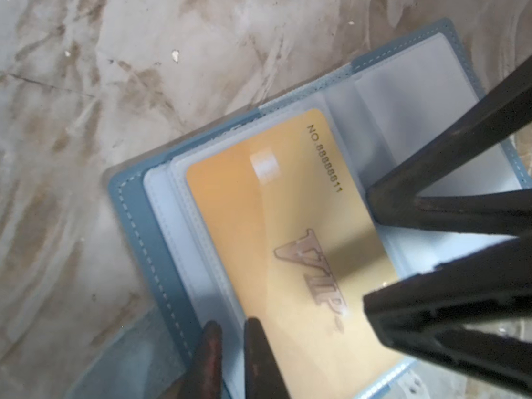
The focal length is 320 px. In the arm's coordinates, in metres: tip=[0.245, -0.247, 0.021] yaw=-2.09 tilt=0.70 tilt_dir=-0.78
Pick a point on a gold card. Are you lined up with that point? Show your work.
Gold card: pixel (274, 192)
Spot straight below the gripper: (220, 331)
Error right in the image: about 0.016 m
Error up in the image: about 0.043 m
Image right, in the arm's axes = (cos(yaw), sin(yaw)) = (cos(-2.09), sin(-2.09)) = (-0.496, -0.868)
Image up, in the arm's axes = (-sin(yaw), cos(yaw)) = (0.868, -0.496)
Move = error right * image right + error up * image up = 0.016 * (-0.496, -0.868) + 0.043 * (0.868, -0.496) = (0.029, -0.035) m
Target = tip + move = (0.245, -0.247) + (0.029, -0.035) = (0.274, -0.282) m
Distance to move = sqrt(0.029^2 + (-0.035)^2) = 0.045 m
Lined up (within 0.02 m)? 0.045 >= 0.02, so no
